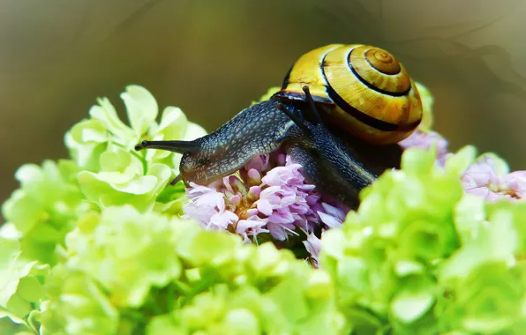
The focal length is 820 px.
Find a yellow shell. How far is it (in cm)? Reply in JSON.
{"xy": [357, 90], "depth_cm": 12.4}
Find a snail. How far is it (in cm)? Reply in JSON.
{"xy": [318, 123], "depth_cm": 12.4}
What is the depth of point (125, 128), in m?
0.127
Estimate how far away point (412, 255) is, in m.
0.086
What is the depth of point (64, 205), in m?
0.121
